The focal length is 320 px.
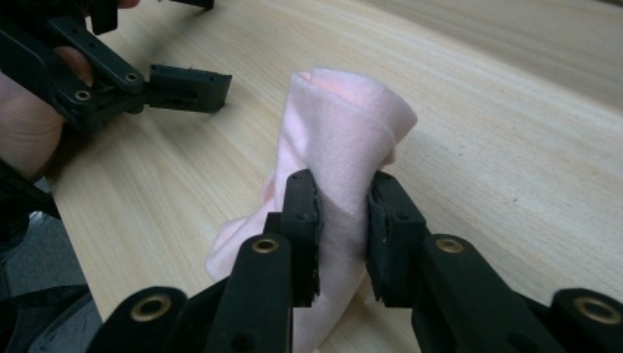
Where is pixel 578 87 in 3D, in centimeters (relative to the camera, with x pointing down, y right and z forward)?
(-3.4, 10.3, 12.2)

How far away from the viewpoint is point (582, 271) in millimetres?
100

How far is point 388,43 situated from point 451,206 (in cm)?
9.0

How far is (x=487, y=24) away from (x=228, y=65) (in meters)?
0.141

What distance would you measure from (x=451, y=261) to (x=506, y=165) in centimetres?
7.7

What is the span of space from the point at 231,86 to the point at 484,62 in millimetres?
132

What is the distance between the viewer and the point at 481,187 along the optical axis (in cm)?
12.0

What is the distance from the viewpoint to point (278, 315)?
5.0cm

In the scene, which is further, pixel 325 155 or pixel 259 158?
pixel 259 158

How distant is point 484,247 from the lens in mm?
112

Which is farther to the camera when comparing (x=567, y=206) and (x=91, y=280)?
(x=91, y=280)

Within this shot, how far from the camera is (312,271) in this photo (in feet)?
0.243

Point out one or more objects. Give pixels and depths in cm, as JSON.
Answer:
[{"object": "pink cloth", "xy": [346, 136], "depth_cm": 8.3}]

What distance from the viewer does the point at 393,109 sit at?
84 millimetres

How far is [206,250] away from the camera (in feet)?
0.493

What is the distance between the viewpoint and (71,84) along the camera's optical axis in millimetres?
131

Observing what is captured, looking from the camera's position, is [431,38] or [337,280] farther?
[431,38]

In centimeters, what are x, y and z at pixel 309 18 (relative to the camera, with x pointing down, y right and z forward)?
(-9.3, -0.1, 18.8)
